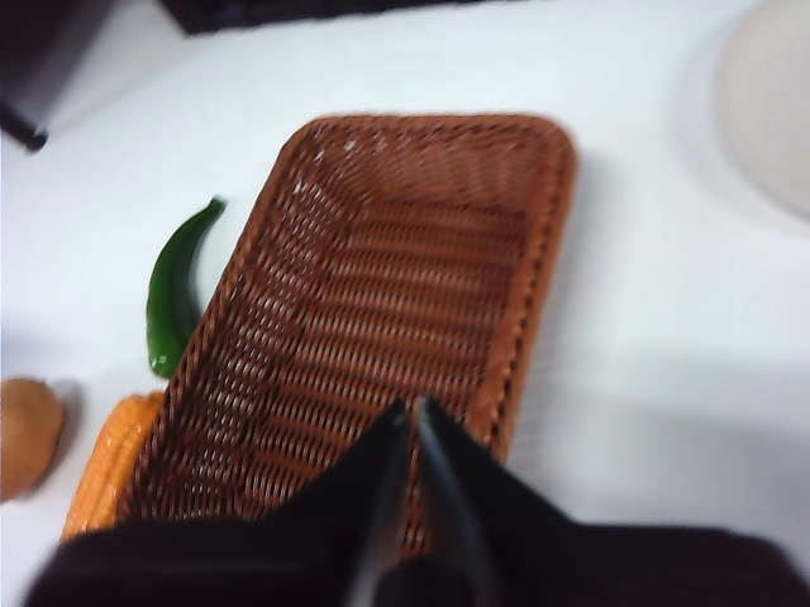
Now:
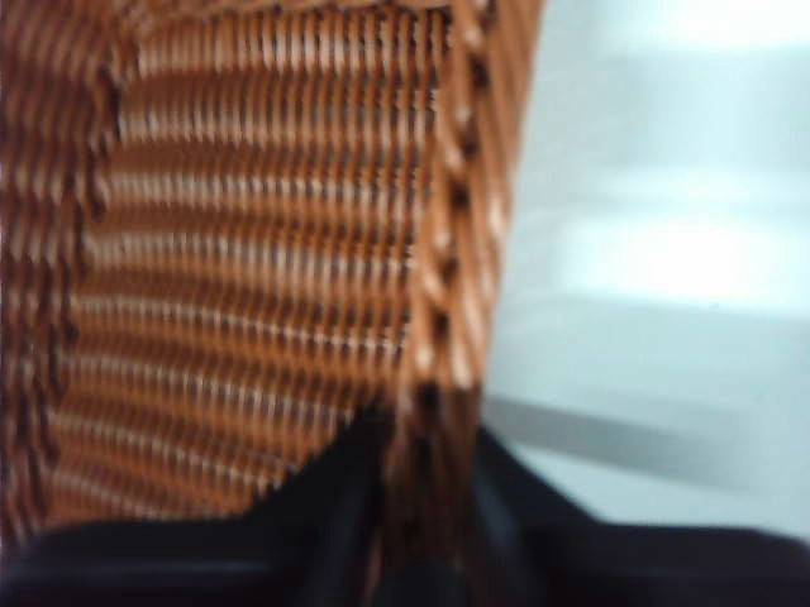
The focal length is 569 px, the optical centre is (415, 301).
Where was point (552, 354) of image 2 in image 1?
[581, 358]
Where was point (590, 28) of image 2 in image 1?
[600, 227]
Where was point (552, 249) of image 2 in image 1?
[581, 313]
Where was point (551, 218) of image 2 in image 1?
[581, 300]
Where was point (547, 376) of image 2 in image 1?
[578, 368]
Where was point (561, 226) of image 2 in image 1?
[586, 304]
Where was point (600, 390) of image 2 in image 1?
[603, 373]
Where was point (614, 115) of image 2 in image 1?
[610, 261]
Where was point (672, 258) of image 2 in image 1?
[635, 318]
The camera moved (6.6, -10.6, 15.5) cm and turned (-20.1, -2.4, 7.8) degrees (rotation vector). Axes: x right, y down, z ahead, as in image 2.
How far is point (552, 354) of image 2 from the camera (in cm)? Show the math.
Match in image 1: (581, 358)
Lens distortion: small
Corrected for the turn = (581, 358) rotated by (20.1, 2.4, -7.8) degrees = (606, 129)
Disparity in y = 129 - 354 = -225 px
Pixels from centre = 129 - 301 = -172 px
Depth = (focal length · move down - pixels from centre · move ahead) / disparity = (569 · (-10.6) - (-172) · 15.5) / (-225) = (-6031.4 - (-2666)) / (-225) = -3365.4 / (-225) = 15.0 cm
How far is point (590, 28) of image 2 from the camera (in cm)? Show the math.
Match in image 1: (600, 227)
Lens distortion: small
Corrected for the turn = (600, 227) rotated by (20.1, 2.4, -7.8) degrees = (624, -29)
Disparity in y = -29 - 28 = -57 px
Pixels from centre = -29 - 301 = -330 px
Depth = (focal length · move down - pixels from centre · move ahead) / disparity = (569 · (-10.6) - (-330) · 15.5) / (-57) = (-6031.4 - (-5115)) / (-57) = -916.4 / (-57) = 16.1 cm
